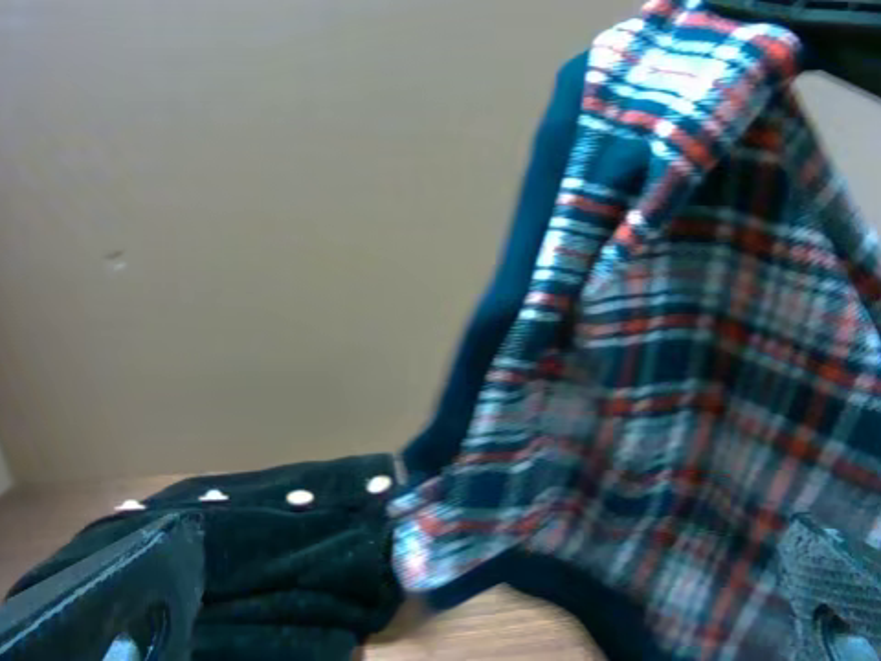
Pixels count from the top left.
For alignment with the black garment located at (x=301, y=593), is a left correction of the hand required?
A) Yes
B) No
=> A
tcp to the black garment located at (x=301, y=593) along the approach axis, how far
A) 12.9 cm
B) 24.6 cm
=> B
